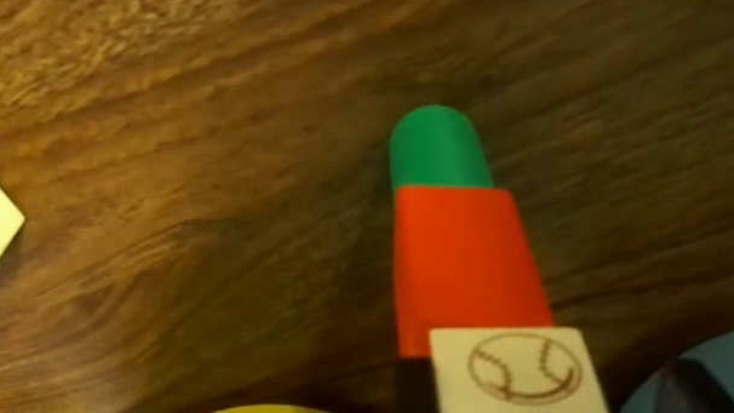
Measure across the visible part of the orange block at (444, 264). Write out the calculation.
Actual span: about 3.2 cm
Opposite edges: (394, 277), (528, 244)
Span in pixels = sqrt((528 - 394)^2 + (277 - 244)^2) = 138 px
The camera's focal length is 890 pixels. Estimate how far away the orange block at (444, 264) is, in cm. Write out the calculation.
Distance = focal length * actual span / span in pixels = 890 * 3.2 / 138 = 20.6 cm
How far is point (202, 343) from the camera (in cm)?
32.6
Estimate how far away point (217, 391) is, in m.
0.34
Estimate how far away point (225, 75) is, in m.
0.27
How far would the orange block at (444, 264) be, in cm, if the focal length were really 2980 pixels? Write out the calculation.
Distance = focal length * actual span / span in pixels = 2980 * 3.2 / 138 = 69.1 cm
